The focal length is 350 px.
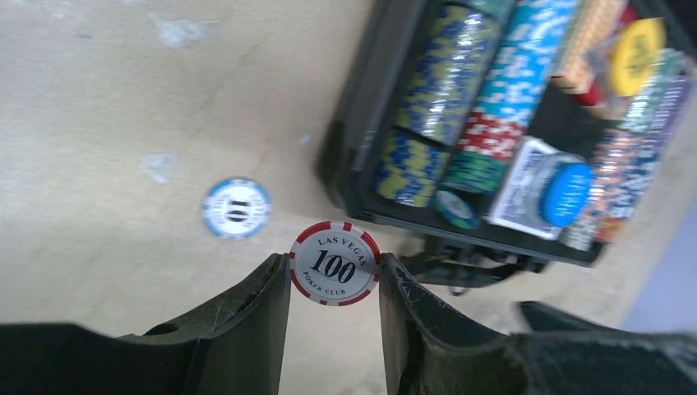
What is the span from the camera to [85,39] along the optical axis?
0.522 ft

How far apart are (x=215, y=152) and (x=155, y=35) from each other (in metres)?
0.06

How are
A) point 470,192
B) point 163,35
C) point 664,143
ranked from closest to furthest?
1. point 163,35
2. point 470,192
3. point 664,143

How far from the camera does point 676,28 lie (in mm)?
292

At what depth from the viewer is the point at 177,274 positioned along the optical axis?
0.22 m

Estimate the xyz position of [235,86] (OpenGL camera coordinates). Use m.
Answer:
(-0.066, 0.063, -0.196)

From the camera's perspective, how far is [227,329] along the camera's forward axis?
0.228 ft

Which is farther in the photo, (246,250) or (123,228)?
(246,250)

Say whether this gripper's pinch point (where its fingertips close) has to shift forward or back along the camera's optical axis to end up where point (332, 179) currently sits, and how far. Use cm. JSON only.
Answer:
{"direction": "forward", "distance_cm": 5.6}

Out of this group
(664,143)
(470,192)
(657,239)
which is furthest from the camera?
(657,239)

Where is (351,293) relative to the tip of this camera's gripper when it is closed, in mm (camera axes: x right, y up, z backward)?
(7, -15, -4)

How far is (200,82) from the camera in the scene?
7.34 inches

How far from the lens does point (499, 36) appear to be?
0.21 meters

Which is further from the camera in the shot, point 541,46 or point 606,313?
point 606,313

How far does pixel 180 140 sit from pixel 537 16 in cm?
21.2

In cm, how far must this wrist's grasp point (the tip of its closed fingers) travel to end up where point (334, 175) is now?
6.7

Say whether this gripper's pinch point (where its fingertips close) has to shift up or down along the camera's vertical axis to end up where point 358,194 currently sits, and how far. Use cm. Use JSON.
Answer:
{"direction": "up", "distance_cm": 2.8}

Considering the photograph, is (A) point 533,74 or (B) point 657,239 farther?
(B) point 657,239

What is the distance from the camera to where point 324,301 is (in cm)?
15.3

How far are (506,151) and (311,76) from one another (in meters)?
0.13

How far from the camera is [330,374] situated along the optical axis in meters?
0.31

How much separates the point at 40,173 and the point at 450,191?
229 millimetres

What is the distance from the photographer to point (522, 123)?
214mm

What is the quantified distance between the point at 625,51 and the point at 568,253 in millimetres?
182

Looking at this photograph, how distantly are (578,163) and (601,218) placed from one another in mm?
86

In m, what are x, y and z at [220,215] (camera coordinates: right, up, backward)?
(-0.081, -0.009, -0.214)

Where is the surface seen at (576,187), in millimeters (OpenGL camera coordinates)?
(164, 10, -258)
